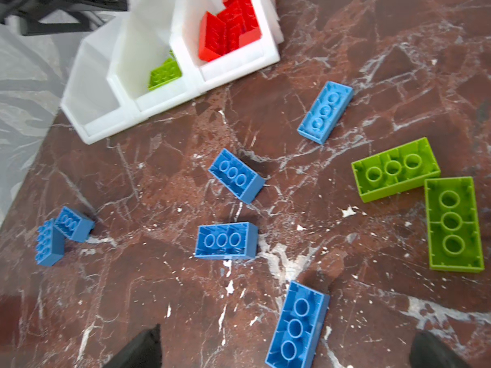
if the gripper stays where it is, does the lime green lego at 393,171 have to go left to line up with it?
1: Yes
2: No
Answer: 1
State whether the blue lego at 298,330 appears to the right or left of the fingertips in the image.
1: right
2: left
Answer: 1
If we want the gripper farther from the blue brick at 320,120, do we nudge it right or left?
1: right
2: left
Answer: 2
